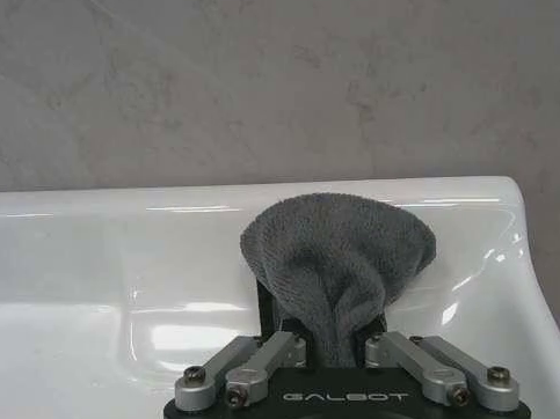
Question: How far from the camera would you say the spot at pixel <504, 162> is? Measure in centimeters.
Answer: around 23.1 cm

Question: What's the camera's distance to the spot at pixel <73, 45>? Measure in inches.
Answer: around 8.8 in

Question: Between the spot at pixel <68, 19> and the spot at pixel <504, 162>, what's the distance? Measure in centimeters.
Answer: around 22.5 cm

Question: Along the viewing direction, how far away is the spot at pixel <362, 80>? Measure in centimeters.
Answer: around 21.6 cm

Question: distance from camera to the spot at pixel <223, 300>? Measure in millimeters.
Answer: around 245 mm

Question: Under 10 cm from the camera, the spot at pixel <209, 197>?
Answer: no

